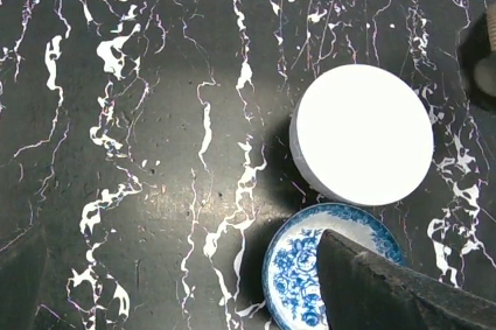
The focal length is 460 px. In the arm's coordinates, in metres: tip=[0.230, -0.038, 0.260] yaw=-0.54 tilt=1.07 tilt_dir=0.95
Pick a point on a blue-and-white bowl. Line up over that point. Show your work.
Blue-and-white bowl: pixel (291, 268)
Going straight down, the gripper lands at: (141, 254)
Error right in the picture ≈ 0.126 m
Error up in the picture ≈ -0.012 m
Picture right, in the arm's axes = (cos(yaw), sin(yaw)) = (cos(-0.54), sin(-0.54)) = (0.858, -0.514)
Picture up, in the arm's axes = (-sin(yaw), cos(yaw)) = (0.514, 0.858)
Move = error right × picture right + error up × picture up = 0.126 × (0.858, -0.514) + (-0.012) × (0.514, 0.858) = (0.102, -0.075) m
Target = tip + move = (0.230, -0.038) + (0.102, -0.075) = (0.332, -0.113) m
Length of the move = √(0.102² + (-0.075)²) = 0.127 m
Lined up before the move (within 0.02 m)? 0.127 ≥ 0.02, so no
